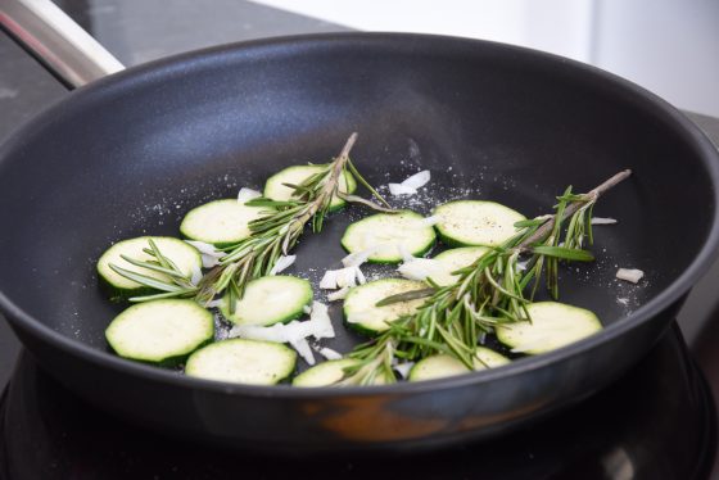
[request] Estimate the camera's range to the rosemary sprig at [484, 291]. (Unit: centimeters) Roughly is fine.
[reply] 58 cm from the camera.
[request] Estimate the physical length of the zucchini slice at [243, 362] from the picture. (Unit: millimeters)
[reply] I'd put the zucchini slice at [243, 362] at 43 mm.
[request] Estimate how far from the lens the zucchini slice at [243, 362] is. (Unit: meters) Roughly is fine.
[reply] Depth: 0.56 m.
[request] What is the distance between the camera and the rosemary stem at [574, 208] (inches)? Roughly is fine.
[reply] It's 24 in away.
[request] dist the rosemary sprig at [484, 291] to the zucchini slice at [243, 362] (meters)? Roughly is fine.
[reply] Around 0.10 m.
